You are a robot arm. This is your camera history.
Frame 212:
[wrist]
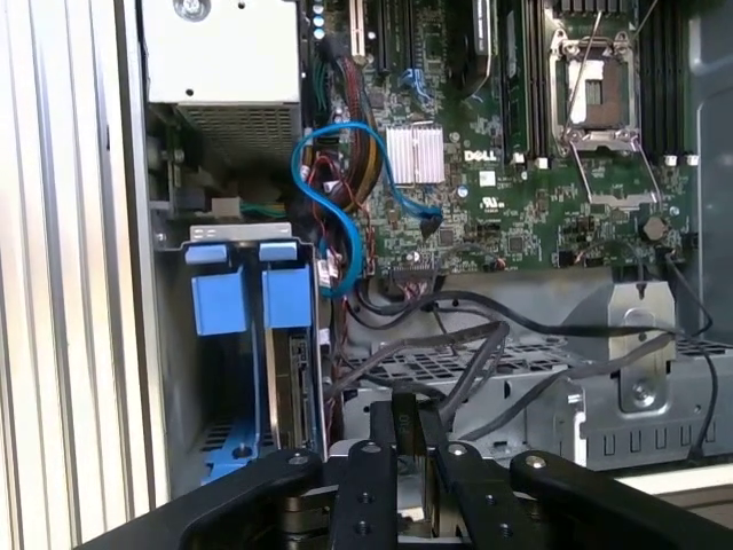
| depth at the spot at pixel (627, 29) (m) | 0.372 |
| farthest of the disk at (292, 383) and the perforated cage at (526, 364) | perforated cage |
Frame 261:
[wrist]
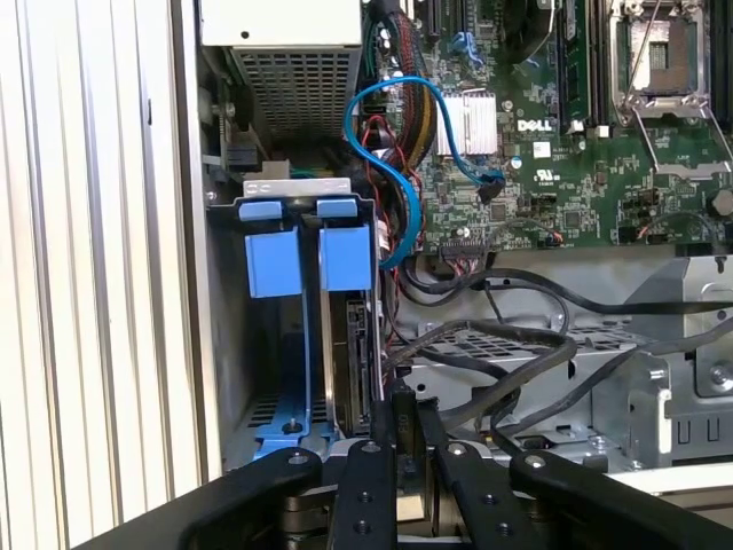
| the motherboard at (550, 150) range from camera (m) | 0.337 |
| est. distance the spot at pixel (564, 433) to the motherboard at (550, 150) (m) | 0.203 |
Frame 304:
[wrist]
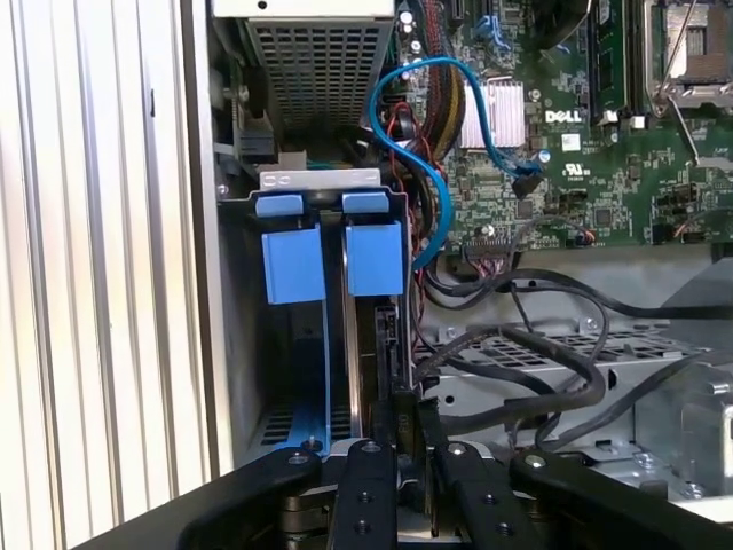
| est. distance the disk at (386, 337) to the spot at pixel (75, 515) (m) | 0.278 |
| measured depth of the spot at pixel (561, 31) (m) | 0.262 |
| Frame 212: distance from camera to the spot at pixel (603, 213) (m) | 0.377 |
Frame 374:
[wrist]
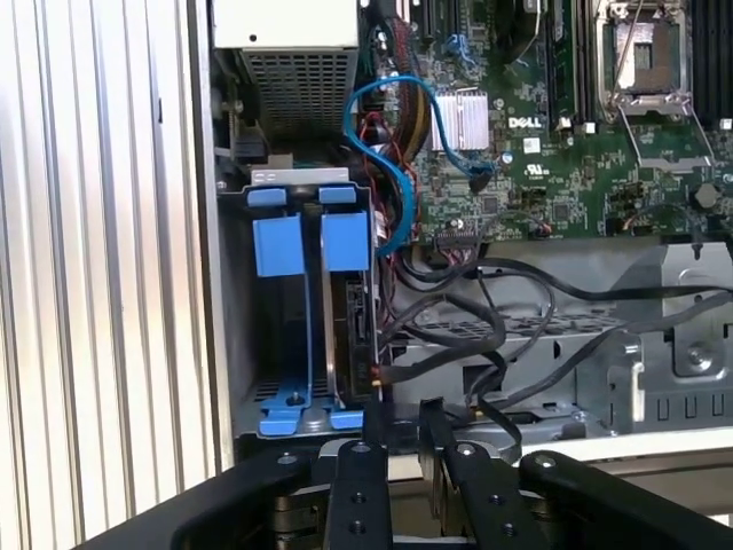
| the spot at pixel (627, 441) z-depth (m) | 0.212 |
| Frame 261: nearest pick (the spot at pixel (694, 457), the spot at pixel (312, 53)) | spot at pixel (312, 53) |
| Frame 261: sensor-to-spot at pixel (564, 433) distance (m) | 0.258 |
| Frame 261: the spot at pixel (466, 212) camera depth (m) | 0.332 |
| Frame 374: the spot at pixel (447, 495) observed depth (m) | 0.106 |
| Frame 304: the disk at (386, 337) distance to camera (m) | 0.175 |
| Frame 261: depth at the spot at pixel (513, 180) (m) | 0.335 |
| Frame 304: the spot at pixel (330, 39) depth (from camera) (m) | 0.170 |
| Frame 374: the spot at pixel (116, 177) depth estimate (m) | 0.338 |
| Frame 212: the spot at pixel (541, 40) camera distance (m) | 0.353 |
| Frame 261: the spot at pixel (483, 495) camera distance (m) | 0.089 |
